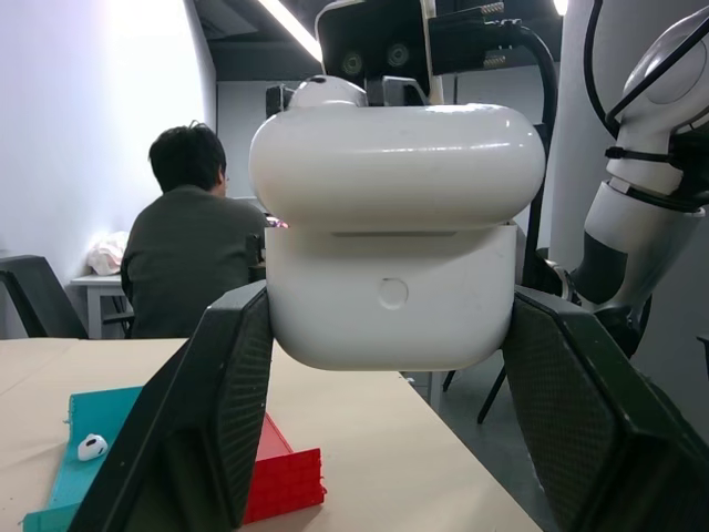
How much is the width of the white case at pixel 394,288 in cm? Number only.
4.7
